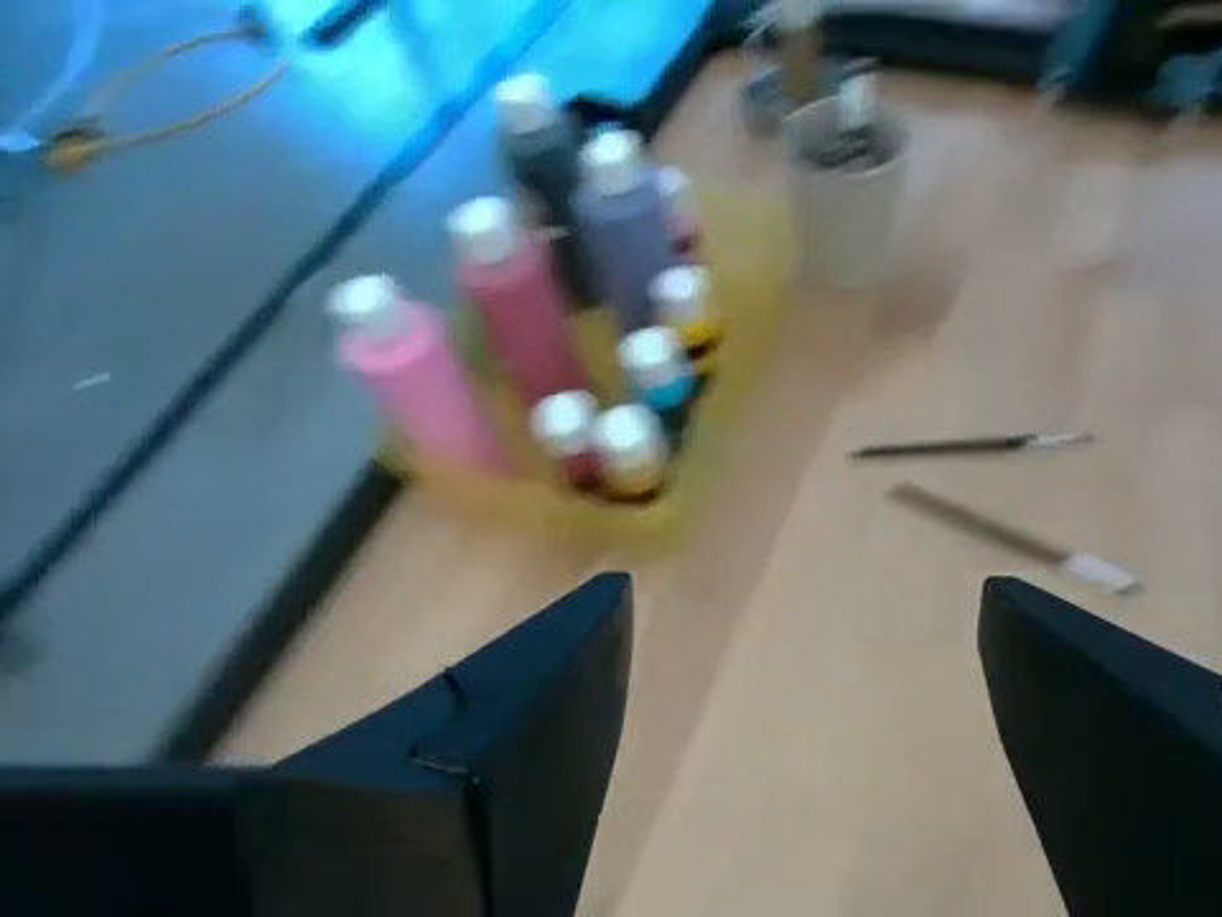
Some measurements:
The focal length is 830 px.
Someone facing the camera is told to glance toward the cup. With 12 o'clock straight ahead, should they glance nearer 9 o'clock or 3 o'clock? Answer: 9 o'clock.
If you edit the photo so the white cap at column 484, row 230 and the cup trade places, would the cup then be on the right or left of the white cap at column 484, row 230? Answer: Left.
